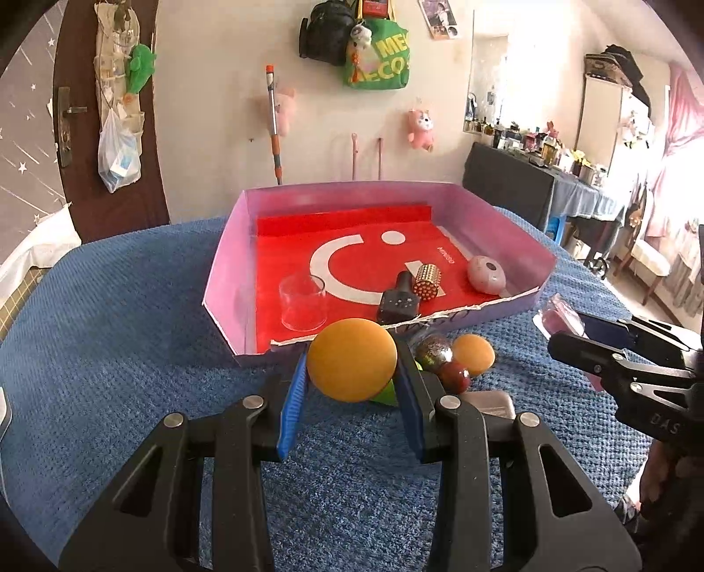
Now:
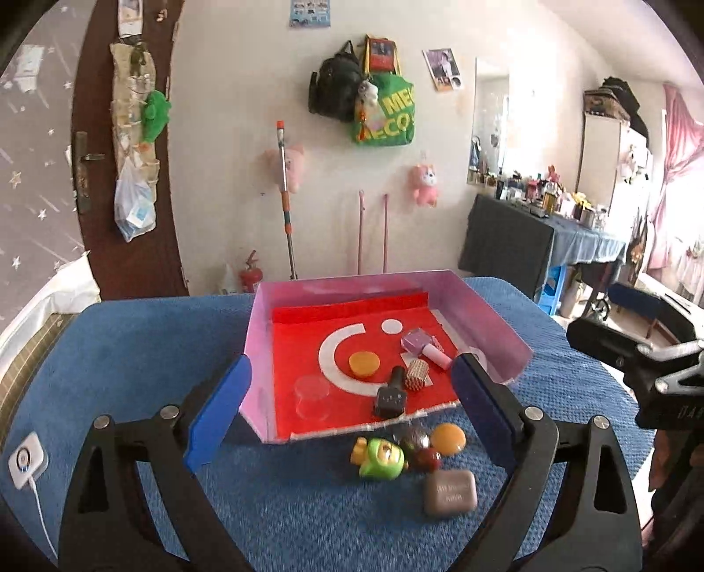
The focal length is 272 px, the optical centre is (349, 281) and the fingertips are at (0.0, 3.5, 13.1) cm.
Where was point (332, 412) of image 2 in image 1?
[327, 321]
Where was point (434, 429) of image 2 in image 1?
[454, 342]
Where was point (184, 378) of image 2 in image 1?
[154, 298]
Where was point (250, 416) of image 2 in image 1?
[218, 317]
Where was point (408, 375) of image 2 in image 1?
[417, 280]
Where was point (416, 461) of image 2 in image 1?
[438, 378]
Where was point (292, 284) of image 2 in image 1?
[278, 192]
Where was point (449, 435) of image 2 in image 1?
[474, 348]
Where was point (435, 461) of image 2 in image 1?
[463, 380]
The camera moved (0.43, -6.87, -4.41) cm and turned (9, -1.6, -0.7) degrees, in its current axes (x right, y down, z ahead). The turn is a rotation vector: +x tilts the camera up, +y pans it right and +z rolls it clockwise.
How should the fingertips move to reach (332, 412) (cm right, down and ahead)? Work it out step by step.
Match in image 1: (327, 321)
Lens distortion: too large to triangulate
Depth by eye ≈ 26.5 cm
Right of the camera ≈ -1.8 cm
Down from the camera ≈ 13.9 cm
From the fingertips = (right, down, depth) - fingertips = (-1.8, 13.9, 26.5) - (0.0, 3.5, 13.1) = (-1.8, 10.4, 13.4) cm
Between the fingers? no
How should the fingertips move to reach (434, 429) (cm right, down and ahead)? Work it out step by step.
Match in image 1: (454, 342)
Lens distortion: too large to triangulate
Depth by eye ≈ 23.2 cm
Right of the camera ≈ 8.5 cm
Down from the camera ≈ 14.8 cm
From the fingertips = (right, down, depth) - fingertips = (8.5, 14.8, 23.2) - (0.0, 3.5, 13.1) = (8.5, 11.3, 10.1) cm
Between the fingers? no
